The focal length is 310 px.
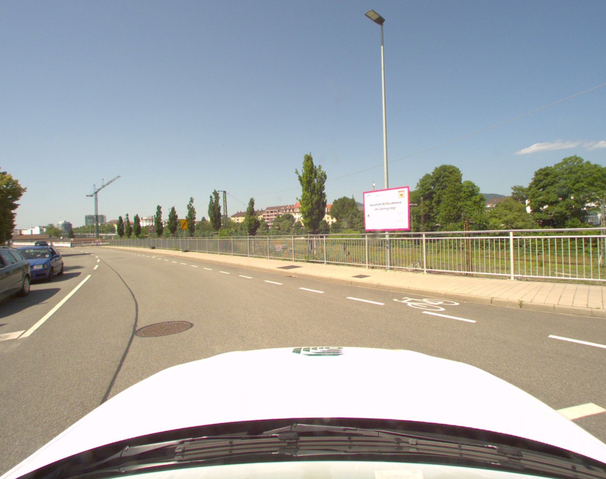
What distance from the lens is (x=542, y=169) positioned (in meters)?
69.5

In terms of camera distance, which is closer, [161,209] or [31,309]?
[31,309]

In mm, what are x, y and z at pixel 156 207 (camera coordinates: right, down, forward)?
(-20811, -4508, 44481)

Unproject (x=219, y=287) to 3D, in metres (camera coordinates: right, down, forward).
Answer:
(-2.48, 1.41, 9.36)

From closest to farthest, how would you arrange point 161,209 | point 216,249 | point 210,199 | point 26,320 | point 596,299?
point 596,299 < point 26,320 < point 216,249 < point 210,199 < point 161,209

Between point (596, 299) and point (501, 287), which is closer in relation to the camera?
point (596, 299)

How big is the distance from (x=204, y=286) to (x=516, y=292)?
27.1ft

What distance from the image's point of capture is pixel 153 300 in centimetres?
765

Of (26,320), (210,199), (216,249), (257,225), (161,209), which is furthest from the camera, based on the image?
(161,209)

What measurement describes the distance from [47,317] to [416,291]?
8095mm

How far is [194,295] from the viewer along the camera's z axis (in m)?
8.10

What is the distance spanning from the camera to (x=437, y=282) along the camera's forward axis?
8156 mm

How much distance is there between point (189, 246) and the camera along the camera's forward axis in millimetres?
29140

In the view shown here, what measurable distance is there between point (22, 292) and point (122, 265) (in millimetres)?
9056

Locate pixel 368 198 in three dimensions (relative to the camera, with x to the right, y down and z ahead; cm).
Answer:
(255, -156, 1181)

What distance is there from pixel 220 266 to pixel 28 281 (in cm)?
744

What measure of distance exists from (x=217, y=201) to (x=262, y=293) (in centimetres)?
2098

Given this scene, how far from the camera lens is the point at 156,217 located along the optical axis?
44629 mm

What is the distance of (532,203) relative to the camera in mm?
70101

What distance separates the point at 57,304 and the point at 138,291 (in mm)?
1850

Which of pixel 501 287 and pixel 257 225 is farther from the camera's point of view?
pixel 257 225

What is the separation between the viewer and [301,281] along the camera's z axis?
34.0 feet

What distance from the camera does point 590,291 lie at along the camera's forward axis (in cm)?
623
